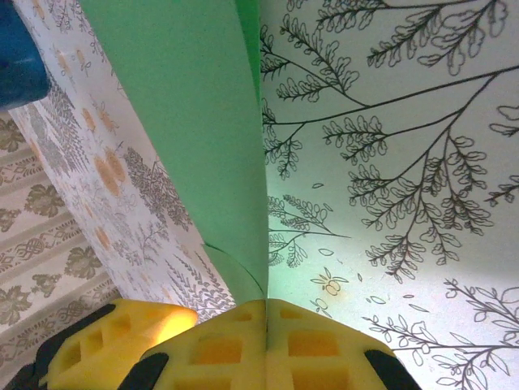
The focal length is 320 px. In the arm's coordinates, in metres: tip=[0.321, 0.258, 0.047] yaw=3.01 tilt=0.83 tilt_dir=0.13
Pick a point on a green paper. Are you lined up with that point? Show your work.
Green paper: at (177, 53)
Spot straight below the gripper: (335, 253)
Gap right in the picture ≈ -0.067 m
Gap up in the picture ≈ 0.060 m
Picture right, in the arm's axes = (cos(yaw), sin(yaw)) = (cos(3.01), sin(3.01)) = (-0.991, 0.131)
Picture up, in the arm's axes = (-sin(yaw), cos(yaw)) = (-0.131, -0.991)
Move = gap right × picture right + gap up × picture up = -0.067 × (-0.991, 0.131) + 0.060 × (-0.131, -0.991) = (0.059, -0.068) m
Target = tip + move = (0.321, 0.258) + (0.059, -0.068) = (0.380, 0.190) m
Distance to move = √(0.059² + (-0.068)²) = 0.090 m
Lined up (within 0.02 m)? 0.090 ≥ 0.02, so no
